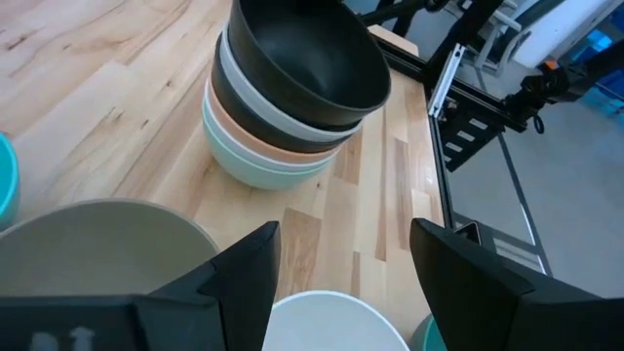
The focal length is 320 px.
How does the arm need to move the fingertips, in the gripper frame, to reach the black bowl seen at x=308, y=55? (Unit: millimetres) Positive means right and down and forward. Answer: [-18, -65, +267]
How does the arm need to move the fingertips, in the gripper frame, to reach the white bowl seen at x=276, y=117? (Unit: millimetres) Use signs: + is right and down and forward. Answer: [-40, -17, +144]
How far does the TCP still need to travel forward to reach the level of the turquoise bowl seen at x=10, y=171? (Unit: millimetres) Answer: 100
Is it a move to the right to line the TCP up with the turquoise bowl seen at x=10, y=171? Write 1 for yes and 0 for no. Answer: 0
